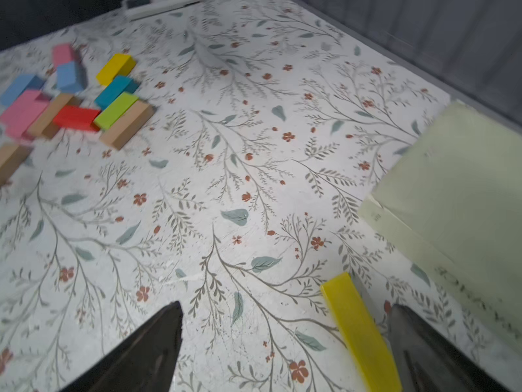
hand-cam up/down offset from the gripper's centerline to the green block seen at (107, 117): up by 0.037 metres
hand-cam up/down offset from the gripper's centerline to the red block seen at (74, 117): up by 0.036 metres
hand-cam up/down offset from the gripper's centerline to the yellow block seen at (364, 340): down by 0.097 metres
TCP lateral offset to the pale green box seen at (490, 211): right by 0.183 metres
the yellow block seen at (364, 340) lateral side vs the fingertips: right
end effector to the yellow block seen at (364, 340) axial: 0.050 metres
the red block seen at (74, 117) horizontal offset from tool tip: left by 0.312 metres
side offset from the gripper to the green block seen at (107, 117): left by 0.263 metres
